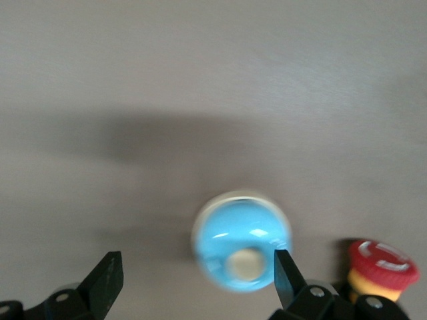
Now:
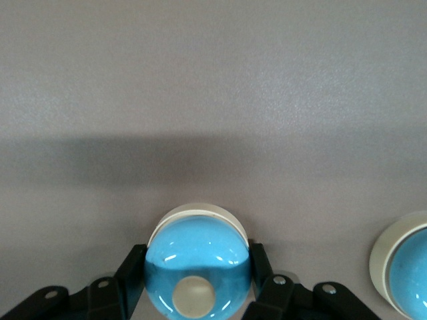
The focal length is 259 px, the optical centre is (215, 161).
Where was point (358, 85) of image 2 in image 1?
[196, 67]
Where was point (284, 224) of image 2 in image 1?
[126, 180]
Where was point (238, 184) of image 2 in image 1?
[89, 140]
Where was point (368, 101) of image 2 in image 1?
[203, 82]
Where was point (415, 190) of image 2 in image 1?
[239, 167]
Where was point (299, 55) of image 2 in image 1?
[146, 34]
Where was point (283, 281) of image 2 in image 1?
on the gripper
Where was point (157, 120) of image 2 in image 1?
[23, 75]
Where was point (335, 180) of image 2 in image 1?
[171, 148]
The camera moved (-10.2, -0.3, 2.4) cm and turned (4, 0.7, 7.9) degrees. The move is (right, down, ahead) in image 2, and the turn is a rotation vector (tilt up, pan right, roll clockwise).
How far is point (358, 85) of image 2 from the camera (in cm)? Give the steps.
Match in image 1: (196, 67)
Lens distortion: small
Corrected for the turn = (196, 67) rotated by (-4, -0.7, -7.9) degrees = (182, 90)
Shift in x = 182 - 358 = -176 px
Pixels from centre = 182 - 215 = -33 px
Depth = (focal length * move right - pixels from centre * move ahead) / shift = (259 * (-10.2) - (-33) * 2.4) / (-176) = (-2641.8 - (-79.2)) / (-176) = -2562.6 / (-176) = 14.6 cm
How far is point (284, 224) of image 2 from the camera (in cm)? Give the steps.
Match in image 1: (126, 180)
Lens distortion: small
Corrected for the turn = (126, 180) rotated by (-4, -0.7, -7.9) degrees = (126, 211)
Shift in x = 126 - 284 = -158 px
Pixels from centre = 126 - 215 = -89 px
Depth = (focal length * move right - pixels from centre * move ahead) / shift = (259 * (-10.2) - (-89) * 2.4) / (-158) = (-2641.8 - (-213.6)) / (-158) = -2428.2 / (-158) = 15.4 cm
